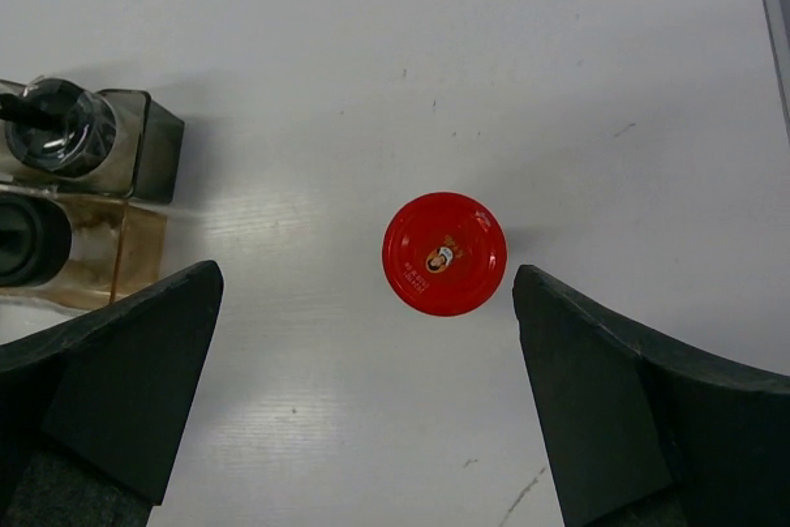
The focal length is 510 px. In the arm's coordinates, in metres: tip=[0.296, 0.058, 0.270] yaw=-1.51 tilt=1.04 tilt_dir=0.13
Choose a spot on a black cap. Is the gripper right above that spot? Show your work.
Black cap: at (29, 260)
Spot straight below the gripper: (403, 283)
Offset right in the image ≈ -0.233 m
Offset up in the image ≈ 0.015 m
Image right, in the arm's axes = (cos(yaw), sin(yaw)) = (cos(-1.51), sin(-1.51)) = (0.061, -0.998)
Image up, in the arm's axes = (-sin(yaw), cos(yaw)) = (0.998, 0.061)
Move = offset right × image right + offset up × image up = -0.233 × (0.061, -0.998) + 0.015 × (0.998, 0.061) = (0.001, 0.233) m
New position = tip + move = (0.296, 0.058) + (0.001, 0.233) = (0.297, 0.291) m
Distance to move = √(0.001² + 0.233²) = 0.233 m
Lined up (within 0.02 m)? 0.233 ≥ 0.02, so no
